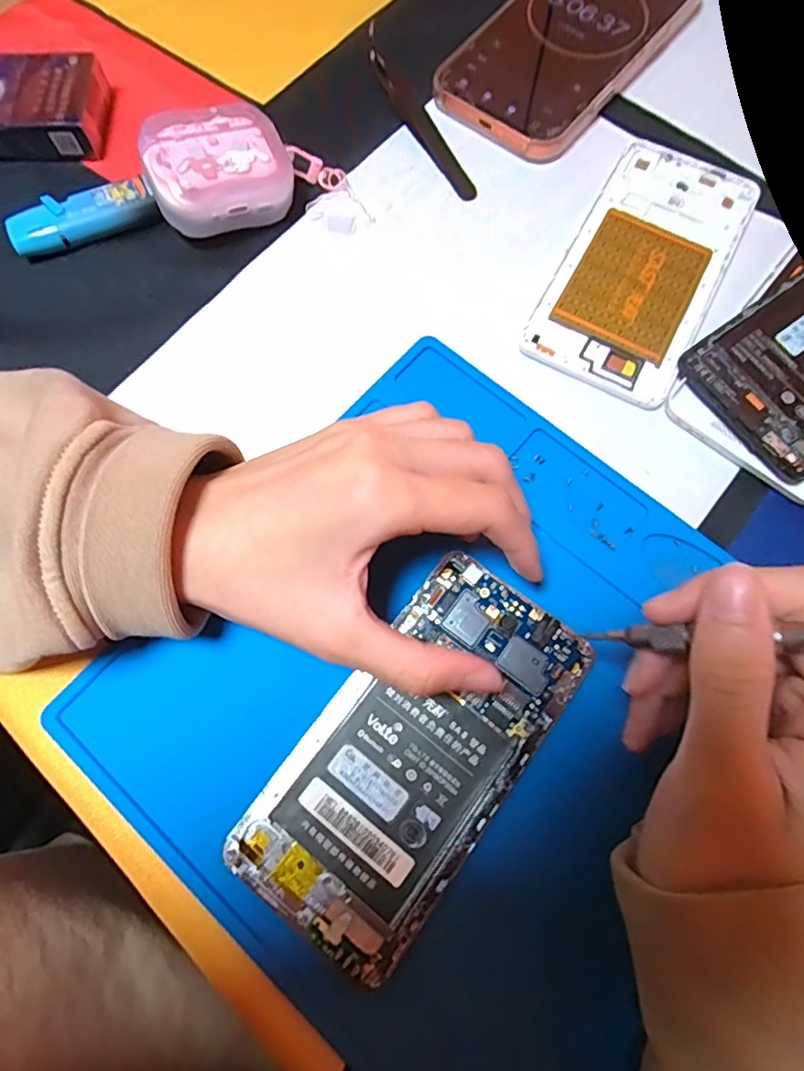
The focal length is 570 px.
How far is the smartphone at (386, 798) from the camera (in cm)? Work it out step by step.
Opposite edges: (532, 602), (295, 927)
Real size parallel to the image plane ≈ 14.8 cm
Size in the image = √((532 - 295)² + (927 - 602)²) = 402 px
Depth = focal length × real size / size in the image = 570 × 14.8 / 402 = 21.0 cm
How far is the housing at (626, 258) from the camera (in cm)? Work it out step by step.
Opposite edges: (696, 159), (587, 383)
Real size parallel to the image plane ≈ 12.1 cm
Size in the image = √((696 - 587)² + (383 - 159)²) = 249 px
Depth = focal length × real size / size in the image = 570 × 12.1 / 249 = 27.7 cm
